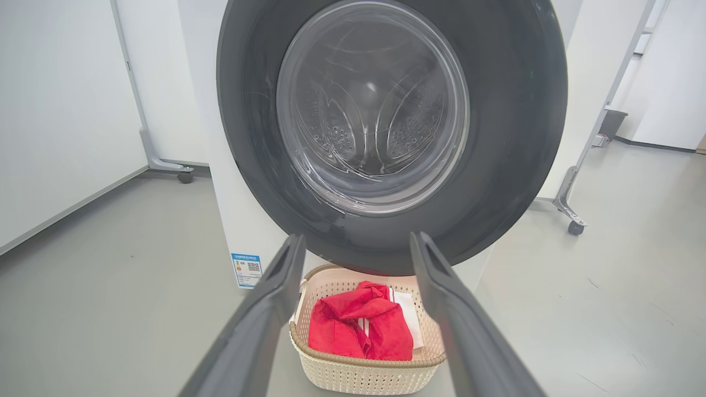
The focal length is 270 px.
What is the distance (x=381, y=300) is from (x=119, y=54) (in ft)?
4.00

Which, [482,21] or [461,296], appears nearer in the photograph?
[461,296]

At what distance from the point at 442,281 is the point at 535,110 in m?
0.30

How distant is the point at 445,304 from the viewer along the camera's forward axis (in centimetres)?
7.7

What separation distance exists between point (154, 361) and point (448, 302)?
0.59 meters

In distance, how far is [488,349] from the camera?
0.06 m

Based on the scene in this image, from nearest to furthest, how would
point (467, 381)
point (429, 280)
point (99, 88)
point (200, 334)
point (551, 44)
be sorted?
point (467, 381) → point (429, 280) → point (551, 44) → point (200, 334) → point (99, 88)

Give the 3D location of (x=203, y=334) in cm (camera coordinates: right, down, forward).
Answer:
(-29.7, 24.7, 51.6)

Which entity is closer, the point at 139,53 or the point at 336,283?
the point at 336,283

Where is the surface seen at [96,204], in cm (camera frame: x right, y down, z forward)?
(-86.2, -1.7, 85.6)

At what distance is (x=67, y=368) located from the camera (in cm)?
41.4

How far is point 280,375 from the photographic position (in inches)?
19.16

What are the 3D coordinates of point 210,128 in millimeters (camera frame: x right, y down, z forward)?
(-270, -153, 498)

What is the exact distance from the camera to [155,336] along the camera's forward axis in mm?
498

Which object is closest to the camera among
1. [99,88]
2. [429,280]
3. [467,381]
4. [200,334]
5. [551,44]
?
[467,381]

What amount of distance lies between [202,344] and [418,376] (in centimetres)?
40.0

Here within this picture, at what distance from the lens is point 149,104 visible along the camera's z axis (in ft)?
3.38

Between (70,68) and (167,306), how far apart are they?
832mm

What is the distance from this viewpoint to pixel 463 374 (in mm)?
63

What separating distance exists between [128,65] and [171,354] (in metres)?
1.07

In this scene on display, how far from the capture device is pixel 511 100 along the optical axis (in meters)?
0.31

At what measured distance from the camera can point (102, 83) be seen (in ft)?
2.88
